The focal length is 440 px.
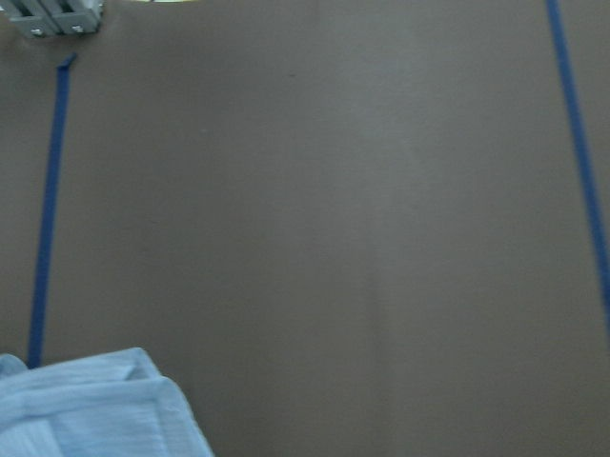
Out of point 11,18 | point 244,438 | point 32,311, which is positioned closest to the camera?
point 244,438

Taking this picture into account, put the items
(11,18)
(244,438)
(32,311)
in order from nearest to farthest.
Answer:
(244,438) → (32,311) → (11,18)

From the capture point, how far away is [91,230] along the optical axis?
0.326 metres

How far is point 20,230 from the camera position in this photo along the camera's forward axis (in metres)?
0.327

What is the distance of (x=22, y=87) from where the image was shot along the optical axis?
1.173 feet

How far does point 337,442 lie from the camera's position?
0.936 ft

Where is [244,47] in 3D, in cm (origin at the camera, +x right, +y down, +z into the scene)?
(-5.1, -14.8, 36.1)

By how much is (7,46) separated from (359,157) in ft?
1.014

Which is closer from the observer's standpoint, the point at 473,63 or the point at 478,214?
the point at 478,214

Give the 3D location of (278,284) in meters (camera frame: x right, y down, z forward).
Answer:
(-0.019, 0.041, 0.312)

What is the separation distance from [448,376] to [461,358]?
0.015m

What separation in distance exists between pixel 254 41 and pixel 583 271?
30.5 cm

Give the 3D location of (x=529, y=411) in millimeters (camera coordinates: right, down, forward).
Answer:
(145, 121, 286)

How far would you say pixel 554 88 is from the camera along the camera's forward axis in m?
0.345

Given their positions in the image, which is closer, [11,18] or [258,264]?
[258,264]

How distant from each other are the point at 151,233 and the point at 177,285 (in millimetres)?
44

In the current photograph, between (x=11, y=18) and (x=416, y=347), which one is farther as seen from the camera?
(x=11, y=18)

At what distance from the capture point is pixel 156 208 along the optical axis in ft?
1.078

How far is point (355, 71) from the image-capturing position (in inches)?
13.90

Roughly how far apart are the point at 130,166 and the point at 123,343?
132mm

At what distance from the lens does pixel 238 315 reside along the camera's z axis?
0.308 meters

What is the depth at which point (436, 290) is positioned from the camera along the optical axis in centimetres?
30.8

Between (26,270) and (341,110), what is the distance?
0.862 ft
